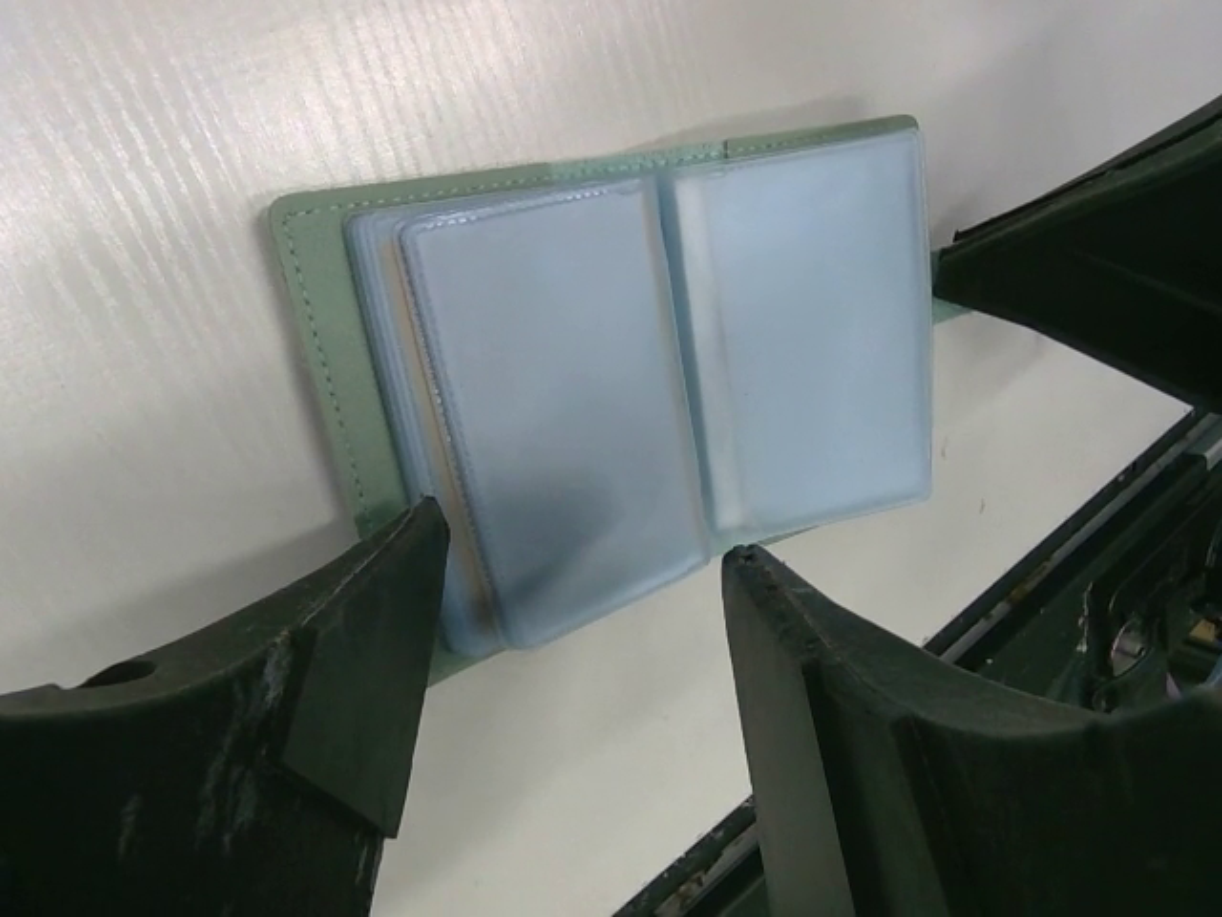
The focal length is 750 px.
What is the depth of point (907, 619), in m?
0.262
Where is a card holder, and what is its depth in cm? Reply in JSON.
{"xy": [652, 371], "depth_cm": 17.1}
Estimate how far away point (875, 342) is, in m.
0.197
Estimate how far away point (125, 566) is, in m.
0.134
